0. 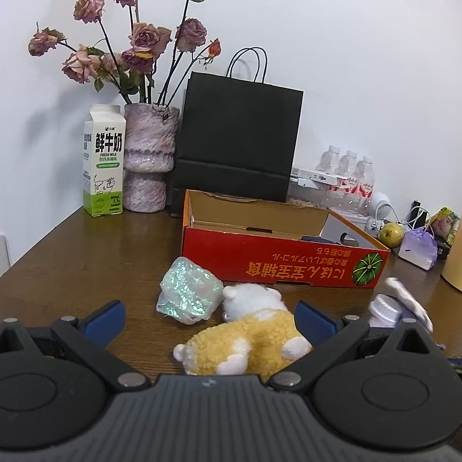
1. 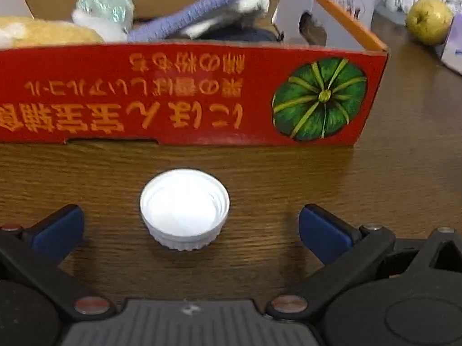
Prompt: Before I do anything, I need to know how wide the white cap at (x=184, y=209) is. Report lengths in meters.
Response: 0.04 m

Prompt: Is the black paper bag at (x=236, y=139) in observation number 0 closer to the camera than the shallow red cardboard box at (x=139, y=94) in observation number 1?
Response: No

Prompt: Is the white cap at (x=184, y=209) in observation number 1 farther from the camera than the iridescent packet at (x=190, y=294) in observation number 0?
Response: No

